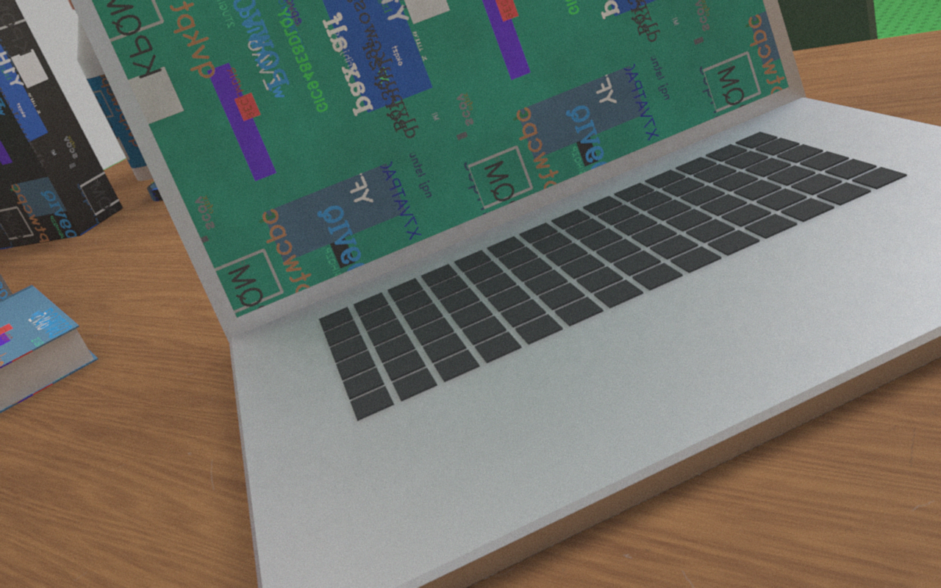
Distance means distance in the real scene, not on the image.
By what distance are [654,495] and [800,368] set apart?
0.219 feet

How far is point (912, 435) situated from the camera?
267mm

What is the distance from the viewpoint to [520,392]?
1.092 feet

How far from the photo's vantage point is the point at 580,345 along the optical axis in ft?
1.148

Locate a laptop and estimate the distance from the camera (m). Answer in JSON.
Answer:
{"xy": [516, 257], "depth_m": 0.441}

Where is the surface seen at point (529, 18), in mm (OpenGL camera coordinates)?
(32, 150, -478)

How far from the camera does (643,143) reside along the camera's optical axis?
0.501m

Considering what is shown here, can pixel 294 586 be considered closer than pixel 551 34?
Yes

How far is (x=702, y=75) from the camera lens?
503 mm

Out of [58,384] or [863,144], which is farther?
[58,384]

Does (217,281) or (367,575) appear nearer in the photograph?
(367,575)

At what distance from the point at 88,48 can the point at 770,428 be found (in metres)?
0.841

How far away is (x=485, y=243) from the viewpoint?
18.59 inches

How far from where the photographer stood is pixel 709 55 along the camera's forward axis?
50.3 centimetres

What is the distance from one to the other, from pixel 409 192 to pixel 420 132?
0.032 m

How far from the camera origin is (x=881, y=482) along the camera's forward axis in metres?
0.254

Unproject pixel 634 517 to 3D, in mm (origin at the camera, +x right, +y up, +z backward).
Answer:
(51, -69, -273)
